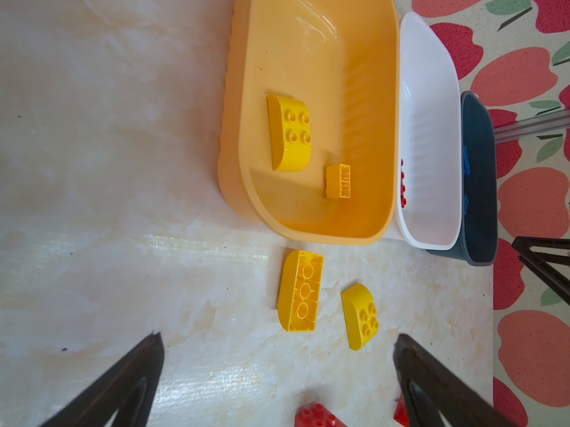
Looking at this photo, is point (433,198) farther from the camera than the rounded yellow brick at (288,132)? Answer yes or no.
Yes
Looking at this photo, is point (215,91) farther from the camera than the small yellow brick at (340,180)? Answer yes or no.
No
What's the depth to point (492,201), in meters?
Close to 0.43 m.
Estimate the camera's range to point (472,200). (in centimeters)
Depth: 45 cm.
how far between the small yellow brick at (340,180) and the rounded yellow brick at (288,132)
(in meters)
0.07 m or so.
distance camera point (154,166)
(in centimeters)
Point (154,166) sits about 16 cm away.
